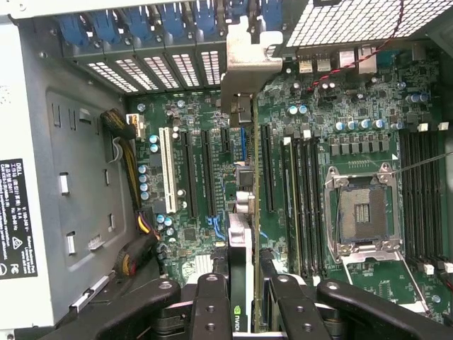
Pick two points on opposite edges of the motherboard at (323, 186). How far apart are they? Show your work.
Physical span ≈ 32.0 cm
Edge pixels: (141, 190), (444, 185)
Apparent span = √((444 − 141)² + (190 − 185)²) = 303 px
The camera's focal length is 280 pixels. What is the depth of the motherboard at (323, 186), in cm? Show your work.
Depth = focal length × physical span ÷ apparent span = 280 × 32.0 ÷ 303 = 29.6 cm
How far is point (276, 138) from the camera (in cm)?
29.0
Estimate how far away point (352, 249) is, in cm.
29.0
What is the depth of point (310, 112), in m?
0.289
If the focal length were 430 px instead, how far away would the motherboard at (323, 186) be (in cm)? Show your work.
Depth = focal length × physical span ÷ apparent span = 430 × 32.0 ÷ 303 = 45.4 cm
